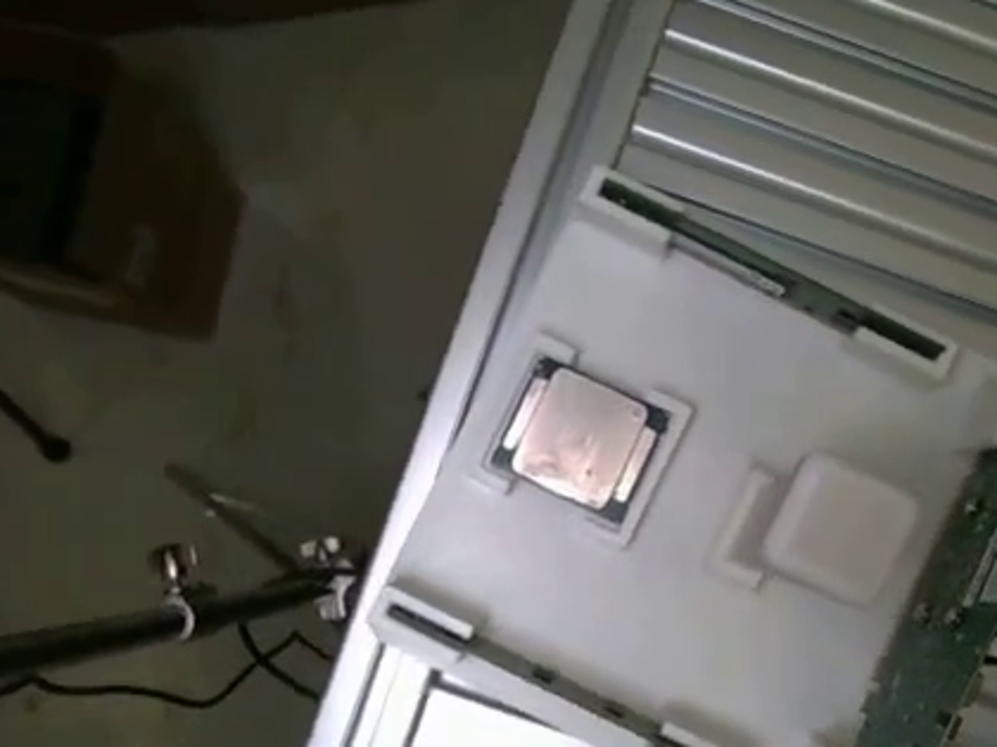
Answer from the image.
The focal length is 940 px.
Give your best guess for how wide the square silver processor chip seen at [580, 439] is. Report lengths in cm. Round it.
The square silver processor chip seen at [580, 439]: about 5cm.

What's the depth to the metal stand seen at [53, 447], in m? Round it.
That's 1.20m.

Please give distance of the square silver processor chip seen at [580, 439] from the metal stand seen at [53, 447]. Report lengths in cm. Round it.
About 113cm, straight-line.

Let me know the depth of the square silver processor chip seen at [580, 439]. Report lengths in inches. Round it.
I'd estimate 13in.

